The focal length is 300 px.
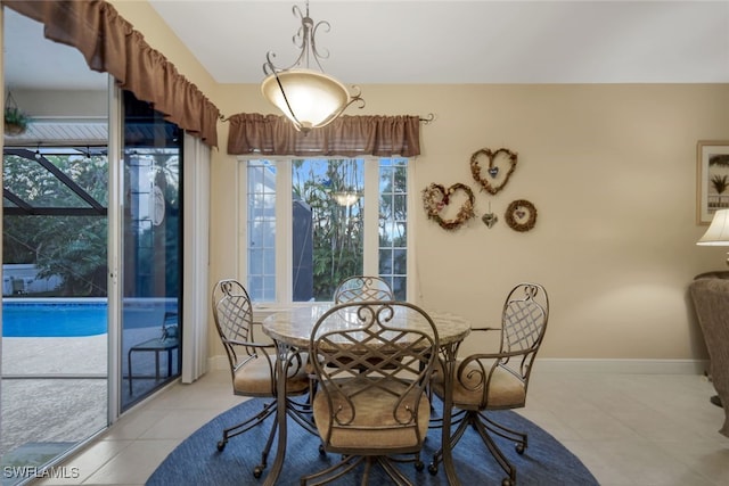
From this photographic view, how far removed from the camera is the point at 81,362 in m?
2.66

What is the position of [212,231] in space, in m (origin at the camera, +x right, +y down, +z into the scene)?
(-1.47, -0.11, 2.91)

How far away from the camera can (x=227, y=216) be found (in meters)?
2.94

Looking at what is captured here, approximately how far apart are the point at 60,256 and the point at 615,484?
3.52 metres

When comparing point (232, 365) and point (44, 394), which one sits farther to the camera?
point (44, 394)

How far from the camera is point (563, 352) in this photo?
290 cm

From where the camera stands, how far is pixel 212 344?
288 centimetres

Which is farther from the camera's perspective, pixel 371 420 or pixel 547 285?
pixel 547 285

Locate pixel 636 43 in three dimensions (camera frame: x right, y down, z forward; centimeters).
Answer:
(218, -160, 241)

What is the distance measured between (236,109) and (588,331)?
159 inches

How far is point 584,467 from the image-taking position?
1632 mm

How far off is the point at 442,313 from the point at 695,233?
2.94m

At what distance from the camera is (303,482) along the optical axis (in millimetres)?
1366

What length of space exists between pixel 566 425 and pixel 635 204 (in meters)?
2.24

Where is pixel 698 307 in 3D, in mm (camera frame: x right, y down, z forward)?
(2301, 447, 2066)

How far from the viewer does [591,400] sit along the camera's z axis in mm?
2373

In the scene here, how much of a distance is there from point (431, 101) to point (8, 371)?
4223mm

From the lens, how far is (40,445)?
1708mm

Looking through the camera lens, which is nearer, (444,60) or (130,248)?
(130,248)

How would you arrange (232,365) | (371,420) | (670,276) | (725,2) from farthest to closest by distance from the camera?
(670,276), (725,2), (232,365), (371,420)

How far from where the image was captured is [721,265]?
2.89 meters

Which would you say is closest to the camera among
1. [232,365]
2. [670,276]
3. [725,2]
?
[232,365]

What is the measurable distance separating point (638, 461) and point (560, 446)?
0.38 metres
